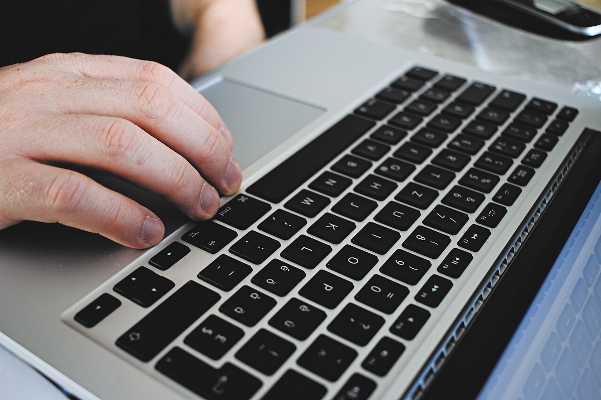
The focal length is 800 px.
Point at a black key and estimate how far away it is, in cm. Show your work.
Position in the image: (309, 160)
Opposite edges: (259, 196), (367, 120)
Size in pixels = √((367 - 259)² + (196 - 120)²) = 132 px
True size ≈ 6.5 cm
Distance = focal length × true size / size in pixels = 800 × 6.5 / 132 = 39.4 cm
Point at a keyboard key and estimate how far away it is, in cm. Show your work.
Position in the image: (167, 320)
Opposite edges: (126, 350), (208, 289)
Size in pixels = √((208 - 126)² + (350 - 289)²) = 102 px
True size ≈ 4.0 cm
Distance = focal length × true size / size in pixels = 800 × 4.0 / 102 = 31.4 cm
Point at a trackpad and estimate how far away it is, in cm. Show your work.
Position in the image: (257, 117)
Opposite edges: (201, 92), (300, 128)
Size in pixels = √((300 - 201)² + (128 - 92)²) = 105 px
True size ≈ 5.8 cm
Distance = focal length × true size / size in pixels = 800 × 5.8 / 105 = 44.2 cm
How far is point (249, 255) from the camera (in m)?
0.337
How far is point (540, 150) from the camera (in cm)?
40.0
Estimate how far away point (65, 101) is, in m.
0.364
